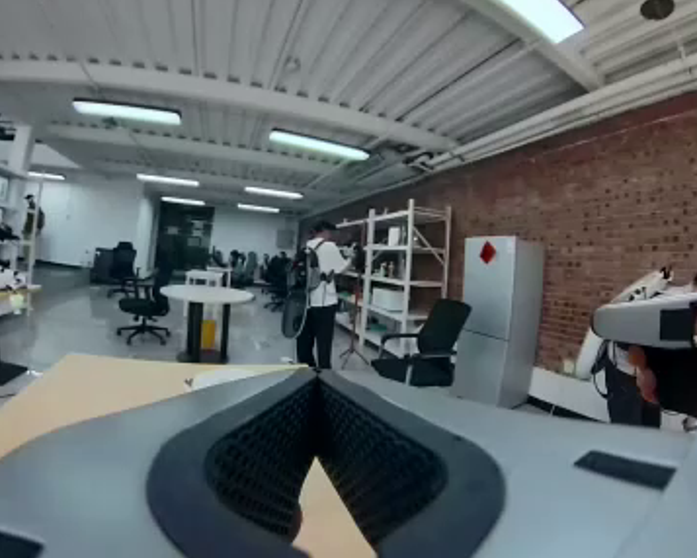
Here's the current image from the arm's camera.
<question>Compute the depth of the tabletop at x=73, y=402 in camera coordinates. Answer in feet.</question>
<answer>roughly 2.0 feet</answer>
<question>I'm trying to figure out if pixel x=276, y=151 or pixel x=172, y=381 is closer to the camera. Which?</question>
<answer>pixel x=172, y=381</answer>
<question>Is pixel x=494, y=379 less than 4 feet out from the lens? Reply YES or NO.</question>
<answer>NO</answer>
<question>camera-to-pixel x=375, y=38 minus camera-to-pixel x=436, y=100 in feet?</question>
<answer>roughly -2.7 feet</answer>
